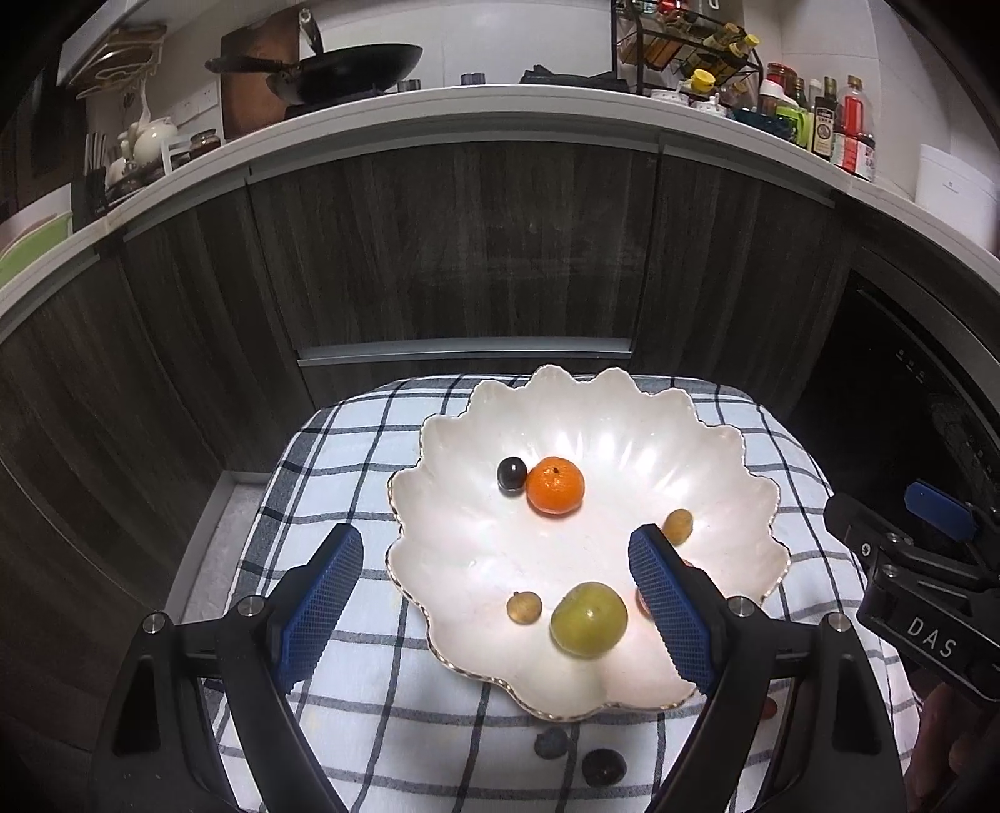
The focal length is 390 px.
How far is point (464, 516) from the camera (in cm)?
29.6
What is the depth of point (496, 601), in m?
0.250
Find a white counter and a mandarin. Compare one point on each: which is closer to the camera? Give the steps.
White counter: at (438, 107), depth ≈ 33.9 cm
Mandarin: at (555, 485), depth ≈ 28.8 cm
Depths: 28.8 < 33.9
Closer: mandarin
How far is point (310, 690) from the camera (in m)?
0.198
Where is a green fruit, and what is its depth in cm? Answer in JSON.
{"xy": [588, 618], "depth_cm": 20.0}
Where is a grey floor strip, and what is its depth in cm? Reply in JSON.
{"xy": [219, 532], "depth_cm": 81.4}
